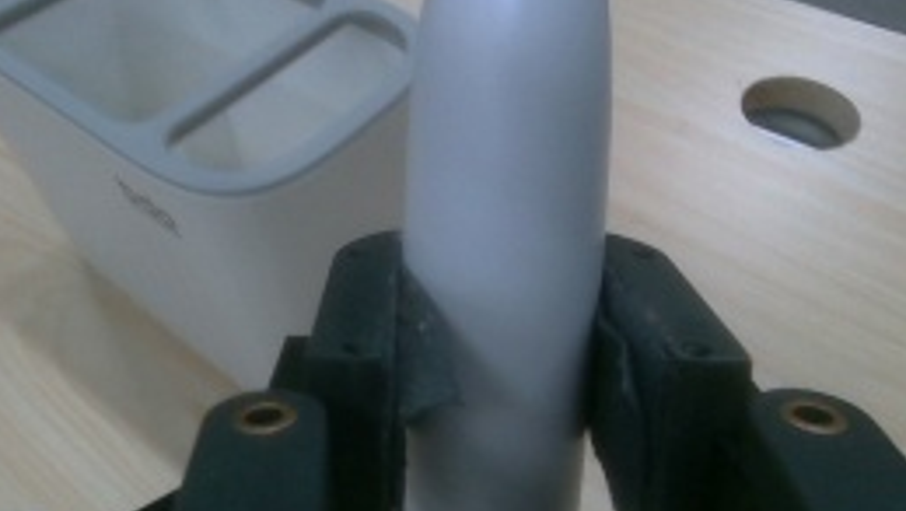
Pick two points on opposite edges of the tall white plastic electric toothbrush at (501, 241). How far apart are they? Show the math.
Actual size: about 2.3 cm
Edges: (403, 236), (599, 246)
Size in pixels = sqrt((599 - 403)^2 + (246 - 236)^2) = 196 px
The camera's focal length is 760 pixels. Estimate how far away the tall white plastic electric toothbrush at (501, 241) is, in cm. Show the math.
Distance from the camera = focal length * actual size / size in pixels = 760 * 2.3 / 196 = 8.9 cm
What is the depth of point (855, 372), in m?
0.252
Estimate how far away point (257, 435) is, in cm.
6.6
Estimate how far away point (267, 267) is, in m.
0.180
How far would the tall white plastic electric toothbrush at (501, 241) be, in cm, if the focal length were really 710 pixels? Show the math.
Distance from the camera = focal length * actual size / size in pixels = 710 * 2.3 / 196 = 8.3 cm
